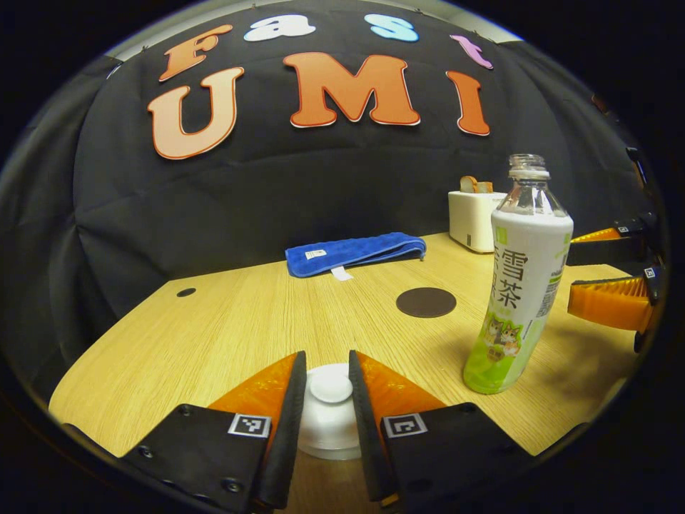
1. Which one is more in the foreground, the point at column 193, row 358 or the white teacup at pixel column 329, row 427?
white teacup at pixel column 329, row 427
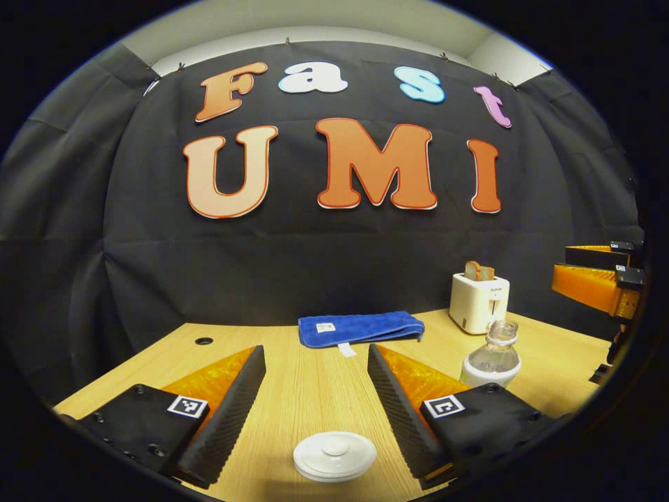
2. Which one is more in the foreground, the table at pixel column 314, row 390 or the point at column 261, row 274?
table at pixel column 314, row 390
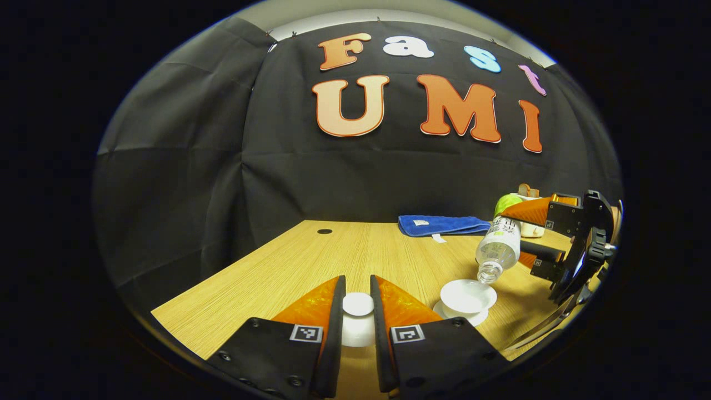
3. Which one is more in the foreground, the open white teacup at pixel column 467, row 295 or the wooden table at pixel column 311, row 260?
open white teacup
